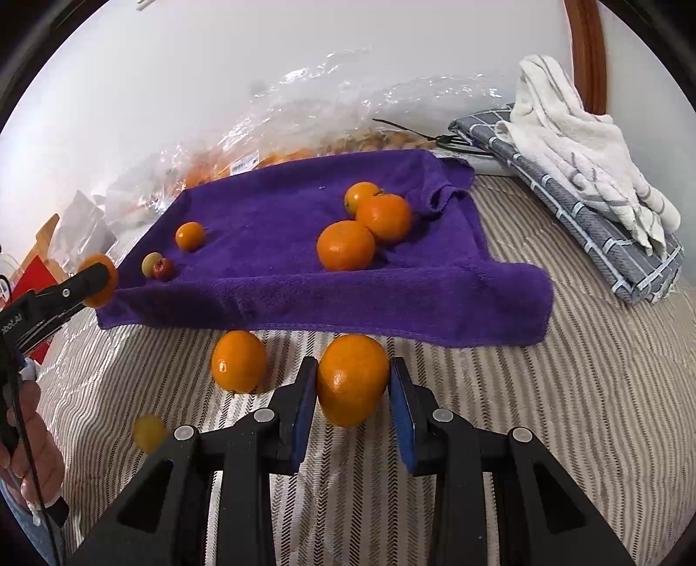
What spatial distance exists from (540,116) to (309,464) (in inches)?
14.15

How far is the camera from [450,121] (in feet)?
0.990

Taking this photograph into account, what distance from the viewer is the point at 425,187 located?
0.663ft

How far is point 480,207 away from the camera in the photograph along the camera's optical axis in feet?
0.766

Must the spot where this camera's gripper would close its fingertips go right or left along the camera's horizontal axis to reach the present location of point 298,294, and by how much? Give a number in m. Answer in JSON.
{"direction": "left", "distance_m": 0.031}

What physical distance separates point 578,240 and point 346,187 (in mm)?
237

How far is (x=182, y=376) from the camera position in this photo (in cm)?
15.1

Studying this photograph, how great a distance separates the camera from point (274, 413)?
7.5 centimetres

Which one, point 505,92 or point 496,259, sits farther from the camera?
point 505,92

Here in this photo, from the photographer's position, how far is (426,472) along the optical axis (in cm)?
6.2

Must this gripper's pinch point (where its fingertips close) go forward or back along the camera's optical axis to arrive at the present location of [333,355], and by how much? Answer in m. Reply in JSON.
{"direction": "back", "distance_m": 0.024}

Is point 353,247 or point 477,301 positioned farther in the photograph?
point 353,247

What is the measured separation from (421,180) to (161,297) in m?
0.246

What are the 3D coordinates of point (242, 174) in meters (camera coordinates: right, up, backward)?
(-0.141, 0.155, -0.296)

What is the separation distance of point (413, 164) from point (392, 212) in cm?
11.3

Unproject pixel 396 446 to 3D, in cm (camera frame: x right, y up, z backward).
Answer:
(2.0, -6.9, -10.9)

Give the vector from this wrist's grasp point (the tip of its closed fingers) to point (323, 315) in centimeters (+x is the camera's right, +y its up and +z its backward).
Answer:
(-1.8, 2.5, -2.4)

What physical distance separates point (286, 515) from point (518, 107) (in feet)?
1.585

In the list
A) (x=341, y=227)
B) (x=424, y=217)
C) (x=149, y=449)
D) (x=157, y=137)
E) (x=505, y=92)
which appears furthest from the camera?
(x=157, y=137)

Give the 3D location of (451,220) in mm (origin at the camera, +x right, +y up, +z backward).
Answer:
(66, 51, -167)

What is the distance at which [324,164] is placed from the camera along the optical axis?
11.00 inches

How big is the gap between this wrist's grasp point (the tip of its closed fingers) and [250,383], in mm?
57

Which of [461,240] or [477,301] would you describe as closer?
[477,301]

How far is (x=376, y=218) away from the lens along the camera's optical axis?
18.0cm

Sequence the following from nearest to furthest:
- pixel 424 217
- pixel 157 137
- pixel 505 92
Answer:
1. pixel 424 217
2. pixel 505 92
3. pixel 157 137

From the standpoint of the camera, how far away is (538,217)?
0.213m

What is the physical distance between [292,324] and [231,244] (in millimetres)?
129
